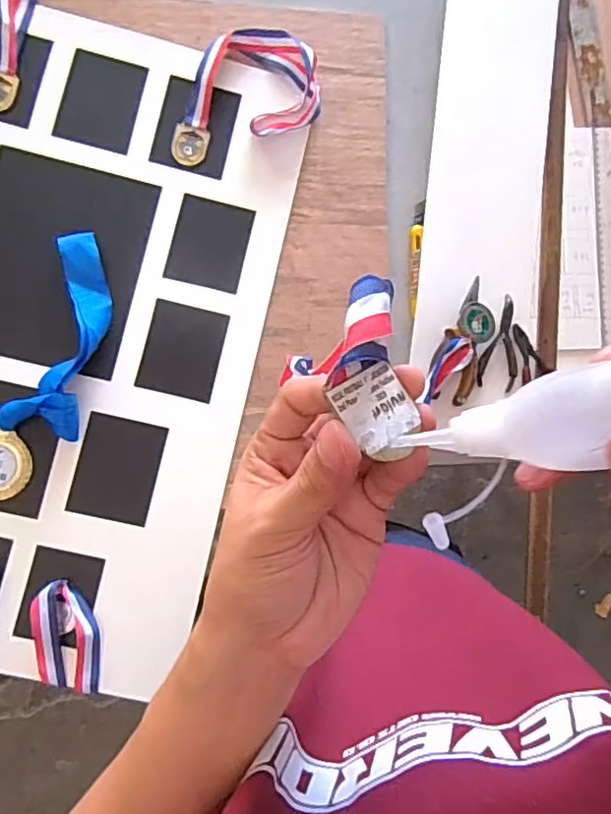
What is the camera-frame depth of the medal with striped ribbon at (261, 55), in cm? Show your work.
Edge pixels: (187, 106), (320, 105)
True size parallel to the image plane ~ 15.9 cm
Size in pixels = sqrt((320 - 187)**2 + (106 - 105)**2) = 133 px
Focal length ~ 600 px
Depth = focal length * true size / size in pixels = 600 * 15.9 / 133 = 71.7 cm
